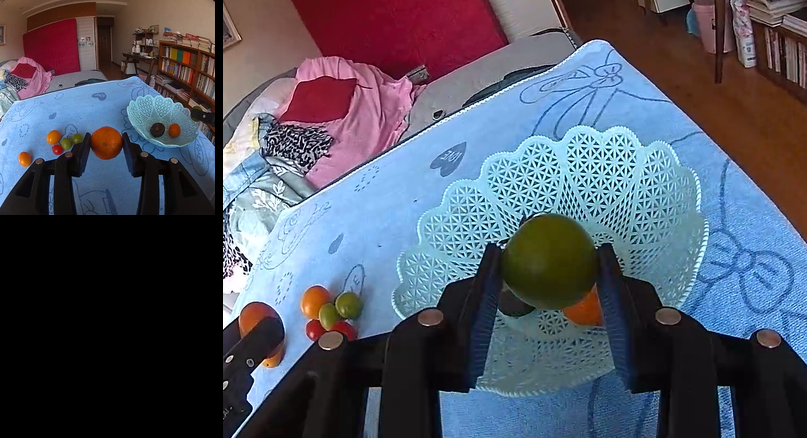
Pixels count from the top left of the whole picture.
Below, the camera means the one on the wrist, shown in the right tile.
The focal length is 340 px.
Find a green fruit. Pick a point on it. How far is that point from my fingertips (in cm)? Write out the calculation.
Where the fingertips would meet: pixel (548, 262), depth ≈ 12.9 cm
Green fruit: pixel (549, 261), depth ≈ 10.8 cm
Forward = object depth − fingertip depth = 10.8 − 12.9 = -2.1 cm
Right of the fingertips ≈ 0.0 cm
Down from the fingertips ≈ -0.6 cm
Straight-line distance = √(forward² + right² + down²) = √((-2.1)² + 0.0² + (-0.6)²) = 2.2 cm
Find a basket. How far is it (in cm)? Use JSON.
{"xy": [578, 166], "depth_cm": 28.9}
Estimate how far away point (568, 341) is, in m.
0.196
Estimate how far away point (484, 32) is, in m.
2.890
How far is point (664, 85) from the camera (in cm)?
180.0
